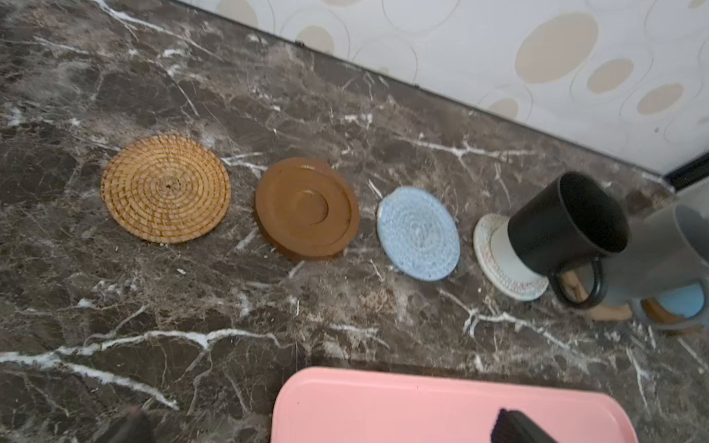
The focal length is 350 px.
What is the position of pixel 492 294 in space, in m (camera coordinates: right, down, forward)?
(0.154, 0.078, 0.407)

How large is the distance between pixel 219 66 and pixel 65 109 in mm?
163

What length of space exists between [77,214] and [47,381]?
0.12 m

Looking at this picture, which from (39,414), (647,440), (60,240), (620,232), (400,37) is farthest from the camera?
(400,37)

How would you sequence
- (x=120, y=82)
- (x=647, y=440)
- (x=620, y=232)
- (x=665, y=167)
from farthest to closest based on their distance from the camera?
1. (x=665, y=167)
2. (x=647, y=440)
3. (x=620, y=232)
4. (x=120, y=82)

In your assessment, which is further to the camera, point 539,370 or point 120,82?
point 539,370

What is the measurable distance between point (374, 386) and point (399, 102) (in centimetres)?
35.8

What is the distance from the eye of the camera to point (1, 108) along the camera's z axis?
0.908 ft

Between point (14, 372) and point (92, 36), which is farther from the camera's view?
point (92, 36)

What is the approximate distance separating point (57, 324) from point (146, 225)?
0.298 feet

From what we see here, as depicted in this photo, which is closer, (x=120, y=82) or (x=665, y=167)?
(x=120, y=82)

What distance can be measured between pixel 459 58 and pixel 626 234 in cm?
32.2

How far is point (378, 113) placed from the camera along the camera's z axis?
47.4 centimetres

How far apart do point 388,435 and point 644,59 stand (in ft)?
2.05

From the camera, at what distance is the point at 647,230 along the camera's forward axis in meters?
0.41

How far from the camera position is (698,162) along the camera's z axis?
731 mm

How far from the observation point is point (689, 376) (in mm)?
477

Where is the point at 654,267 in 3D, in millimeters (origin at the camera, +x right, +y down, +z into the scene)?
(319, 48, 401)

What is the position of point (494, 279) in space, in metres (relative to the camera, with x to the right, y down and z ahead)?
(0.158, 0.063, 0.411)

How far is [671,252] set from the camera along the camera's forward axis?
0.39 meters

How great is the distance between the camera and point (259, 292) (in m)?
0.30

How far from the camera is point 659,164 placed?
748 millimetres

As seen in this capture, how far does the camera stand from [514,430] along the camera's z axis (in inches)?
3.46
